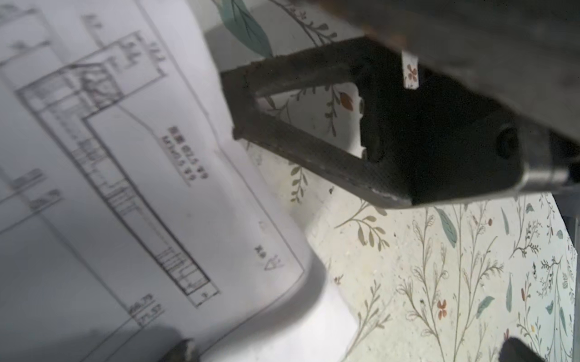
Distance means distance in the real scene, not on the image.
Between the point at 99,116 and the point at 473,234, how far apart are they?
0.769ft

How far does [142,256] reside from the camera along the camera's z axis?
0.100 metres

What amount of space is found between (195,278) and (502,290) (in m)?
0.250

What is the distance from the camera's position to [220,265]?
0.350 ft

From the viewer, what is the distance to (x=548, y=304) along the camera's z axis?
286 millimetres

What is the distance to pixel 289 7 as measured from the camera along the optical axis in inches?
5.79

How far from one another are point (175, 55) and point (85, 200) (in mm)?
44

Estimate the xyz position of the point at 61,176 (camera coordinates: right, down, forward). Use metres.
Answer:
(-0.057, -0.001, 0.092)

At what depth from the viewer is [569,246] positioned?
35.7cm

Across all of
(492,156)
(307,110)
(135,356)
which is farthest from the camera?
(307,110)

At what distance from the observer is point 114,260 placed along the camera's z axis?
0.097 m

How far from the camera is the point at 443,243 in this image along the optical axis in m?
0.191

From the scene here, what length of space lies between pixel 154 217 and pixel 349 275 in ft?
0.286

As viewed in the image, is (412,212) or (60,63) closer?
(60,63)

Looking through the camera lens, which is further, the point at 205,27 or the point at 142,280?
the point at 205,27

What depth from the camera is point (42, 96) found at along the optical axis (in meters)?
0.088

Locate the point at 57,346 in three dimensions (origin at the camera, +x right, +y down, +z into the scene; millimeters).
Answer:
(-57, 39, 90)
